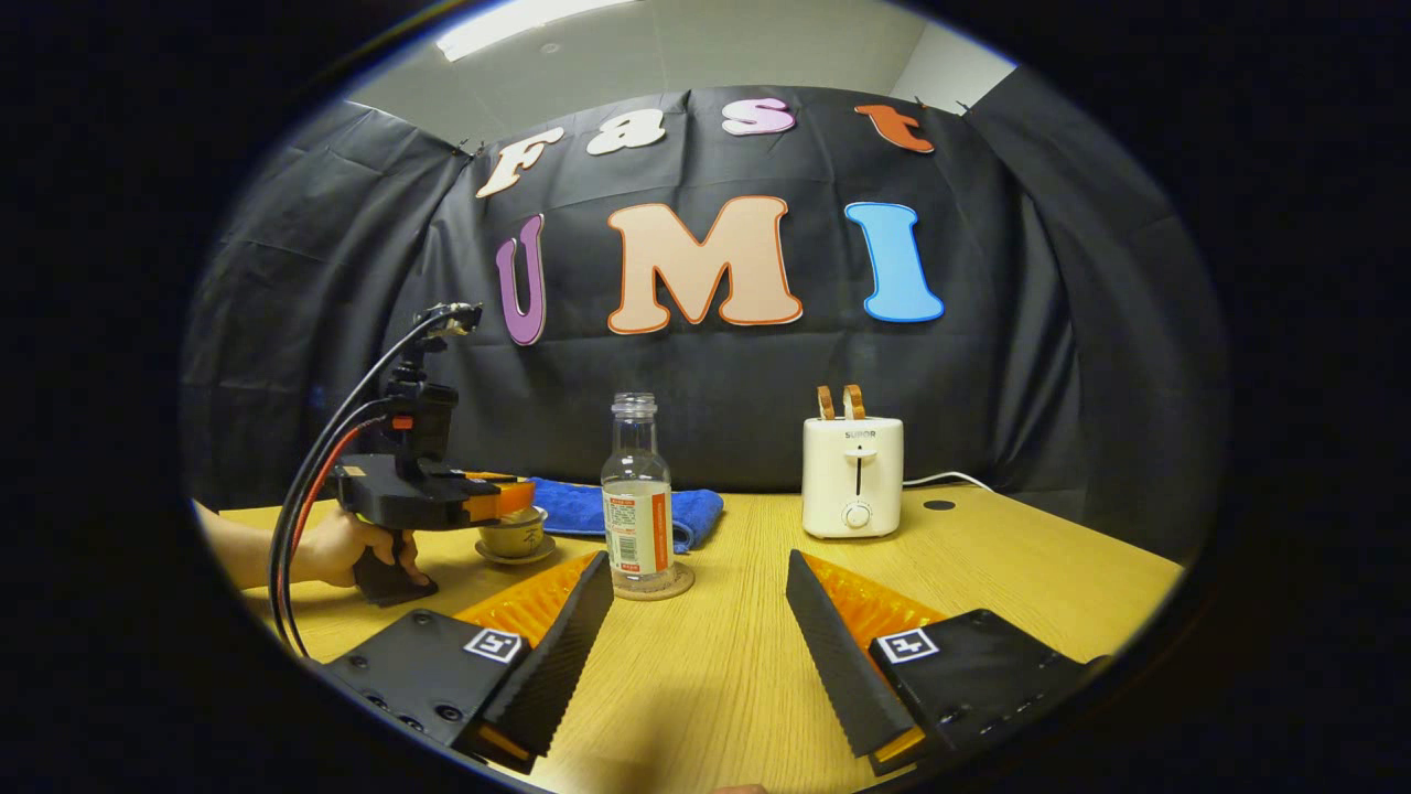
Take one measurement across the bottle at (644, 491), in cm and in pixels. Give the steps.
Physical span ≈ 6.0 cm
Edges: (602, 495), (670, 490)
Span in the image = √((670 - 602)² + (495 - 490)²) = 68 px
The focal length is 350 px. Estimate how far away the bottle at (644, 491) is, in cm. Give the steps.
Distance from the camera = focal length · physical span / span in the image = 350 · 6.0 / 68 = 30.9 cm
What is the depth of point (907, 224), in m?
0.556
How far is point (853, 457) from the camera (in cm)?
38.2
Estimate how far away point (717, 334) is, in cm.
64.0
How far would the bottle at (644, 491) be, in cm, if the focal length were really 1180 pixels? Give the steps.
Distance from the camera = focal length · physical span / span in the image = 1180 · 6.0 / 68 = 104.1 cm
